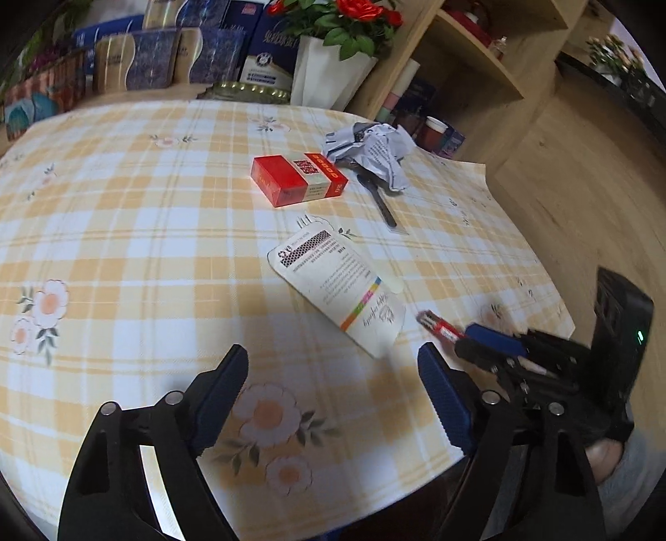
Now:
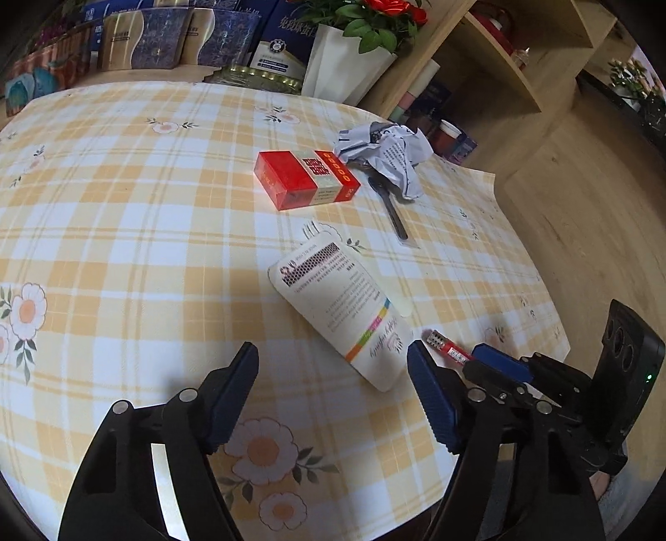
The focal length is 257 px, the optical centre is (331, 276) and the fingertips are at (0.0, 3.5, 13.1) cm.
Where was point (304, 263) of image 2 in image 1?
[299, 248]
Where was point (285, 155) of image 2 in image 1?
[278, 158]
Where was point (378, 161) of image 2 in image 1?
[364, 158]
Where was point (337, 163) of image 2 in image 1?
[326, 163]
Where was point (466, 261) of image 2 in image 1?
[458, 245]
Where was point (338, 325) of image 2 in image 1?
[332, 299]
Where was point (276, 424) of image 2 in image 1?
[280, 389]
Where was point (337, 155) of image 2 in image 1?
[325, 155]
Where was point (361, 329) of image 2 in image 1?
[354, 302]
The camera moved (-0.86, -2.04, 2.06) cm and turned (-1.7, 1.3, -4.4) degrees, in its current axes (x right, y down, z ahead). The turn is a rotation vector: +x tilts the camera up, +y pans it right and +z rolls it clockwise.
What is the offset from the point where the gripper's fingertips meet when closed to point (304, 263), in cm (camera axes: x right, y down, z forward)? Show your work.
In image 1: (299, 248)
Lens distortion: small
Without the rotation = (299, 248) rotated by (1.7, -1.3, 4.4) degrees = (295, 238)
Parallax in y = 238 - 263 = -25 px
Pixels from centre = 238 - 276 = -38 px
Depth = (focal length * move down - pixels from centre * move ahead) / parallax = (257 * (-2.04) - (-38) * 2.06) / (-25) = (-524.28 - (-78.28)) / (-25) = -446 / (-25) = 17.8 cm
Right of the camera = (x - centre x) * depth / focal length = (304 - 331) * 17.8 / 257 = -1.9 cm
Down from the camera = (y - centre y) * depth / focal length = (263 - 276) * 17.8 / 257 = -0.9 cm
From the fingertips = (right, down, depth) - fingertips = (-1.9, -0.9, 17.8) - (0.0, 3.5, 13.1) = (-1.9, -4.4, 4.7) cm
Is that point where the fingertips would close? no
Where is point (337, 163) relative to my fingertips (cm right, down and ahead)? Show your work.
In image 1: (326, 163)
Lens distortion: too large to triangulate
Estimated depth ~ 24.4 cm
Right of the camera ~ 0.7 cm
Down from the camera ~ -11.5 cm
From the fingertips = (right, down, depth) - fingertips = (0.7, -11.5, 24.4) - (0.0, 3.5, 13.1) = (0.7, -15.0, 11.3) cm
Is that point where the fingertips would close? no
